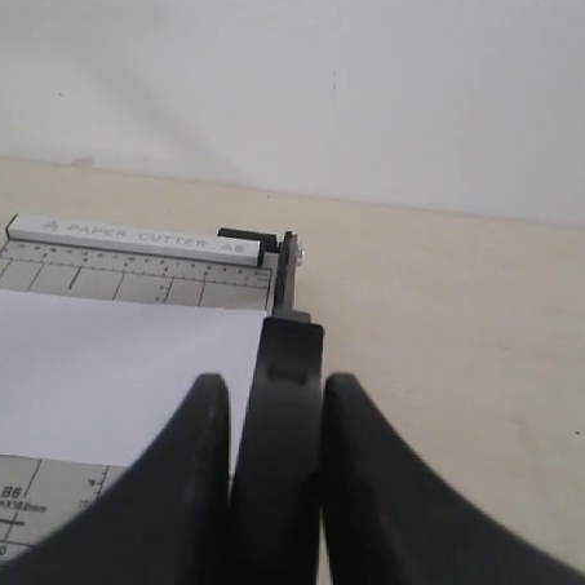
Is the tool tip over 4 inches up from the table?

Yes.

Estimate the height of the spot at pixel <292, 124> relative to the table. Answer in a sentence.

Relative to the table, the height of the spot at pixel <292, 124> is 2.5 inches.

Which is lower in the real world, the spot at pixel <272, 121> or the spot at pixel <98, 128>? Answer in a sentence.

Of the spot at pixel <272, 121> and the spot at pixel <98, 128>, the spot at pixel <98, 128> is lower.

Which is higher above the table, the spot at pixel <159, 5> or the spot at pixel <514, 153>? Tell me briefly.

The one that's higher is the spot at pixel <159, 5>.

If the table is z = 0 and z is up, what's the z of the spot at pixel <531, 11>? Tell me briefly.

The spot at pixel <531, 11> is 6.7 inches above the table.

